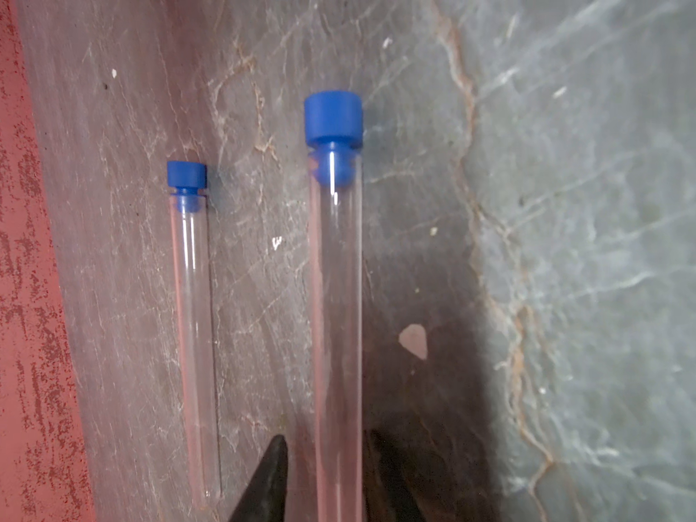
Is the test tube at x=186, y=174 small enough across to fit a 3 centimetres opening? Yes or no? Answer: Yes
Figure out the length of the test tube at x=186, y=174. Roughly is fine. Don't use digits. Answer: Seventeen centimetres
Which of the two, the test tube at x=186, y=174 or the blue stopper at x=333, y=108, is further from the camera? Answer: The test tube
